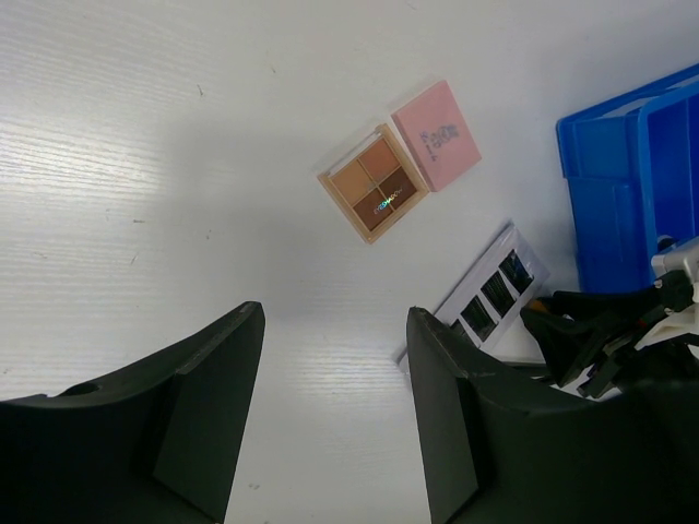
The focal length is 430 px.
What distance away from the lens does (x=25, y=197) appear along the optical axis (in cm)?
26.0

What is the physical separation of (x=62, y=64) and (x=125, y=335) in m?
0.175

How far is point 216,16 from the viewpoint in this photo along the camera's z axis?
0.278 meters

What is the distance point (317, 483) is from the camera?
1.245ft

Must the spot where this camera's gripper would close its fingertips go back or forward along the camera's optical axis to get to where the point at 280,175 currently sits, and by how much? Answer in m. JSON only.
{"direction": "forward", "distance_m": 0.164}

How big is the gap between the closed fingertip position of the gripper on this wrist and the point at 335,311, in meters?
0.203

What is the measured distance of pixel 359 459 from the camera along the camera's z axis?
391mm

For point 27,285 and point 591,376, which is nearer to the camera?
point 27,285

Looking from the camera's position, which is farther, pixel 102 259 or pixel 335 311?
pixel 335 311

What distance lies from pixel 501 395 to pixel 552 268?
40.0cm

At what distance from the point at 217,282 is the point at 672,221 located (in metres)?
0.476

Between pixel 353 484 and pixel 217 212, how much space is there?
27.4 centimetres

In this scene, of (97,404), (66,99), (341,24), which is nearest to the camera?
(97,404)

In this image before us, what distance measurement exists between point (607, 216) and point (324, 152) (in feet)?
0.861

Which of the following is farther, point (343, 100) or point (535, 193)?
point (535, 193)

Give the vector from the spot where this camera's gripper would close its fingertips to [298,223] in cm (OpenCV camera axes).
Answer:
(-3.2, -4.9, 17.6)

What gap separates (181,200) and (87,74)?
0.091 metres

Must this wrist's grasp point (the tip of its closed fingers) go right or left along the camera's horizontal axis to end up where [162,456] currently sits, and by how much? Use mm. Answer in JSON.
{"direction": "left", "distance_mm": 27}

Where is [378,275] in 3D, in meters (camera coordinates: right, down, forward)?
(0.024, 0.008, 0.359)

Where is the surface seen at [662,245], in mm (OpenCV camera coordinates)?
(276, -18, 375)

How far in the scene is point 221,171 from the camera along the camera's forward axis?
0.979ft

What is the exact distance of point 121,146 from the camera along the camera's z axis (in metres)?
0.273

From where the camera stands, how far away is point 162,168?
28.4 cm

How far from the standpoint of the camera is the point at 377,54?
0.321 meters

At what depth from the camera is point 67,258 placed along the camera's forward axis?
27.5 cm

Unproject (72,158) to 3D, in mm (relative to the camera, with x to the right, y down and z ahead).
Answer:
(-173, -67, 265)

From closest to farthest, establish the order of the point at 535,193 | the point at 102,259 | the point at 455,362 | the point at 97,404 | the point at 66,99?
the point at 97,404
the point at 455,362
the point at 66,99
the point at 102,259
the point at 535,193
